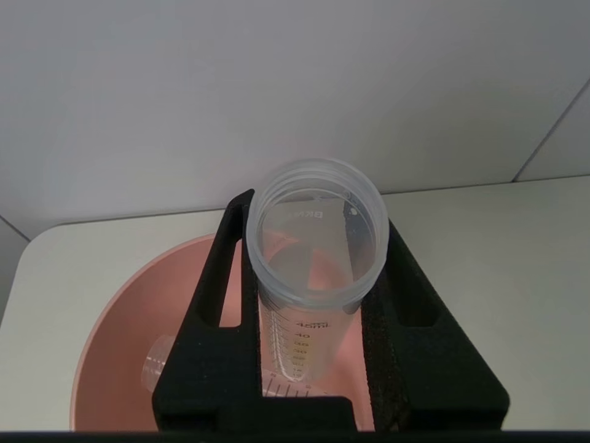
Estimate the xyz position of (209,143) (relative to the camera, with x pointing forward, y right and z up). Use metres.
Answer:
(0.248, -0.054, 0.050)

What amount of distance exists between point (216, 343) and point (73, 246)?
0.900 ft

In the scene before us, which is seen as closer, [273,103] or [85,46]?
[85,46]

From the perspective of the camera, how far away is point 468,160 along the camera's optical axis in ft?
0.97

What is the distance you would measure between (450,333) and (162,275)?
0.569 feet

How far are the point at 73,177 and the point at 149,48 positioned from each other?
0.12m

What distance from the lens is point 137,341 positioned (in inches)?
8.36

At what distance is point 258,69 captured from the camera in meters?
0.20

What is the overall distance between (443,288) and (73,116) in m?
0.26

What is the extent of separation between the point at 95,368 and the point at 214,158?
0.467 feet

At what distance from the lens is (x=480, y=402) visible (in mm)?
65

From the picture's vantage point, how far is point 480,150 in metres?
0.29

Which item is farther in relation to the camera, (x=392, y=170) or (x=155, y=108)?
(x=392, y=170)

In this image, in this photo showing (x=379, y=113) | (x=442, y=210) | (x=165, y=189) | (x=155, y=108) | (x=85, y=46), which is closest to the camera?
(x=85, y=46)

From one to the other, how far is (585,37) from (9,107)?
30.7 cm

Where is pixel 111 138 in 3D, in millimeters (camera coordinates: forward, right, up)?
(232, -111, 50)

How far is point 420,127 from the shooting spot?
259 mm

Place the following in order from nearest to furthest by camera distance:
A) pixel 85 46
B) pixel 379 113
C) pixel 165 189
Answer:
pixel 85 46 < pixel 379 113 < pixel 165 189

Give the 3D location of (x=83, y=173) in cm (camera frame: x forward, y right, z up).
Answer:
(25.5, -14.2, 3.2)

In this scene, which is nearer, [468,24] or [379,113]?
[468,24]

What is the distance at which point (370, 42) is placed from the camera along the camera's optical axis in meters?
0.20

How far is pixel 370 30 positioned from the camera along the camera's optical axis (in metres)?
0.20

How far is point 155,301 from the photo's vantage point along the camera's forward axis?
0.22 m
